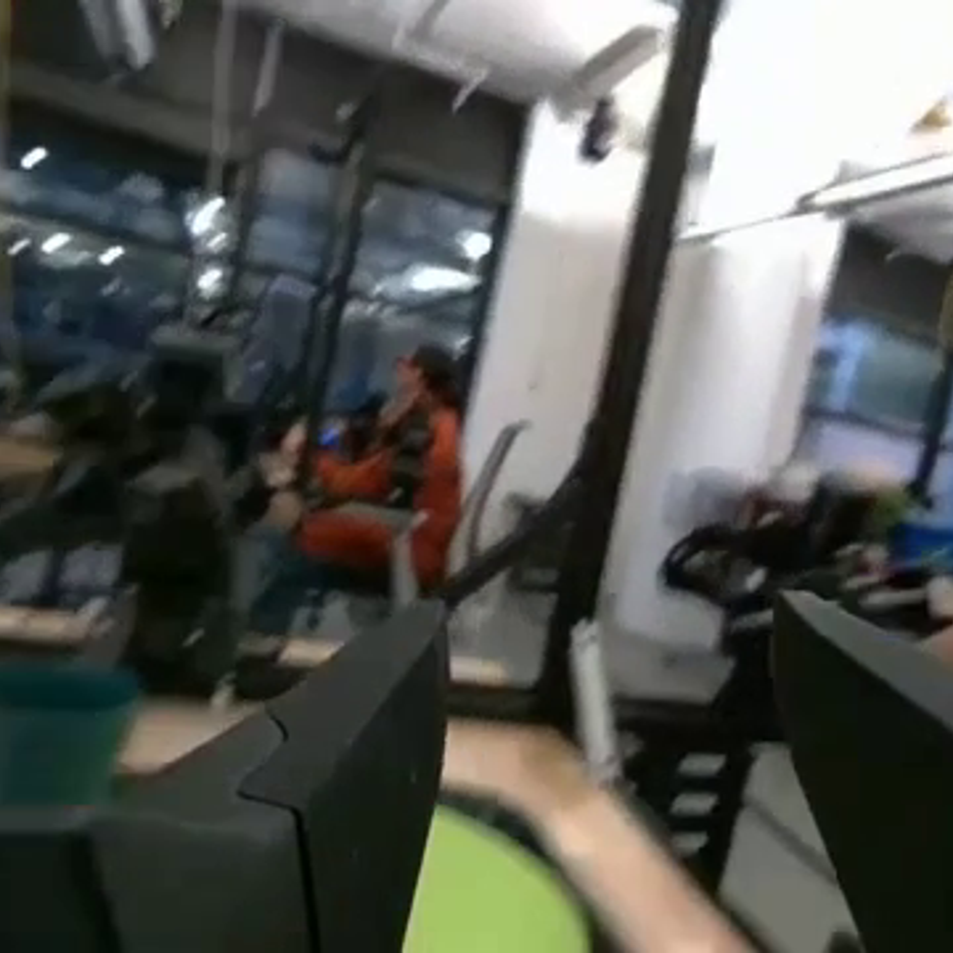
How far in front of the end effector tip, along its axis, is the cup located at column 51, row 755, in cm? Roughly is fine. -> 24 cm.
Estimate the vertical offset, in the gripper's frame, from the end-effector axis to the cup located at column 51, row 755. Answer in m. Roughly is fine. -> Down by 0.20 m.
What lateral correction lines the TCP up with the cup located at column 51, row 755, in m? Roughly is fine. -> Left by 0.24 m.
